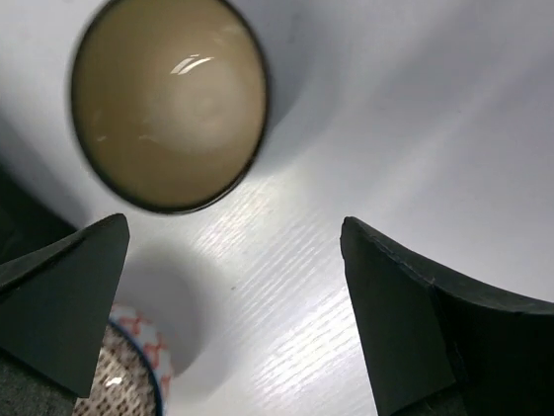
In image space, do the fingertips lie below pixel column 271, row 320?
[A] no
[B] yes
[A] no
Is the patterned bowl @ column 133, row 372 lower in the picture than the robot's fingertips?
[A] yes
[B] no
[A] yes
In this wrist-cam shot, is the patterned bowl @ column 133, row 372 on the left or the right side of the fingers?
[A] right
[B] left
[B] left
